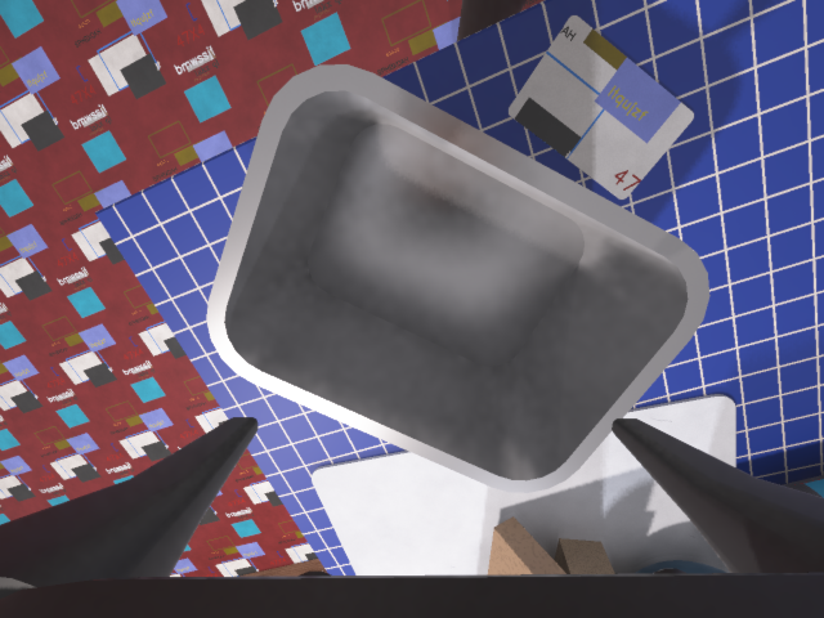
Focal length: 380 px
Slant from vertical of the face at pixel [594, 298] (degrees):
0
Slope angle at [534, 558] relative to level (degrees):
90
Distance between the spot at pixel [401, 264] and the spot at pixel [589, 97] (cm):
14
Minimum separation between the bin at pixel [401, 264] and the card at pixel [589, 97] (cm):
2
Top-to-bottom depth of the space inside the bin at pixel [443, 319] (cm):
10
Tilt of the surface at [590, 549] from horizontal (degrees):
90
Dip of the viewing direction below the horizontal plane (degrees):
69
